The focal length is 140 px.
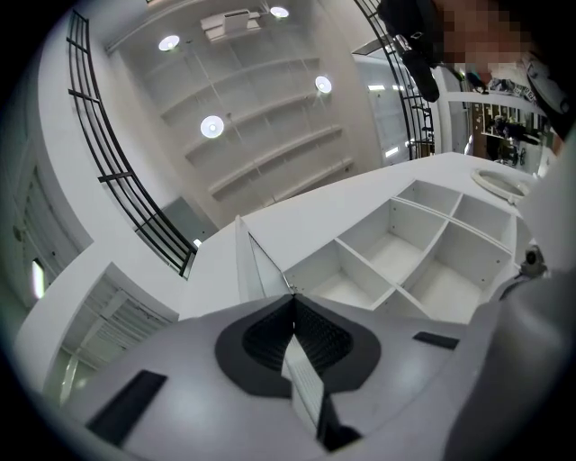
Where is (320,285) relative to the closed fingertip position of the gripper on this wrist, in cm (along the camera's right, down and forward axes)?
(15.5, 25.3, 57.2)

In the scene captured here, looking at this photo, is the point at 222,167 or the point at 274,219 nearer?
the point at 274,219

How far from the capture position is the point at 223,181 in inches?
150.61

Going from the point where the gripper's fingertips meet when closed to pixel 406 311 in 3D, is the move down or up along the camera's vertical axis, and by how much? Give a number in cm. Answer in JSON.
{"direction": "down", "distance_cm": 20.3}

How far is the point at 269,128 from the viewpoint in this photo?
362.5 centimetres

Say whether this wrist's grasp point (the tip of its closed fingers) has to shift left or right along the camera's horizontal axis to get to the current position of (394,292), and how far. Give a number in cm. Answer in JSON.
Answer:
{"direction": "right", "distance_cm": 29.3}

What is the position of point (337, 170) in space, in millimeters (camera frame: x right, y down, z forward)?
(1882, -2294, 4961)

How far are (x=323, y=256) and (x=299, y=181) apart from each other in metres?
4.483

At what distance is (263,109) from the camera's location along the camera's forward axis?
3272 millimetres

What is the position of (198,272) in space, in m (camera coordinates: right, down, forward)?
(-1.082, 0.517, 1.381)

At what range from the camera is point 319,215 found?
1218mm

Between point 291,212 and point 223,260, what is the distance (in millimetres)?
904

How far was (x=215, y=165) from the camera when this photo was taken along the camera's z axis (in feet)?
11.679

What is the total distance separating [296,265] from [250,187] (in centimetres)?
417.4

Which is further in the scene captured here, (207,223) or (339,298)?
(207,223)

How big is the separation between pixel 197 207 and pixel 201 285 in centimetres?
243.3

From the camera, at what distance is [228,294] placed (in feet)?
2.986

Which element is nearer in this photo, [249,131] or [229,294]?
[229,294]

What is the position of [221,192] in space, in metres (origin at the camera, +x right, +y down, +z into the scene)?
(-2.181, -1.162, 3.986)

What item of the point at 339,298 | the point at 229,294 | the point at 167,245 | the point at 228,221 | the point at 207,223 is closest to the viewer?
the point at 339,298

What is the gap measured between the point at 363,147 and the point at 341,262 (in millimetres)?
5587

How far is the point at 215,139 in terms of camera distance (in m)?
3.216

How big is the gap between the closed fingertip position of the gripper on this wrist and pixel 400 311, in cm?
47.3

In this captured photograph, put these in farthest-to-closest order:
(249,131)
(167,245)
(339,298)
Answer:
(249,131), (167,245), (339,298)

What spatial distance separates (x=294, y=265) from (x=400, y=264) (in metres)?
0.553

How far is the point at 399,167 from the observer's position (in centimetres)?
134.5

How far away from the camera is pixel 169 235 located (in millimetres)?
1628
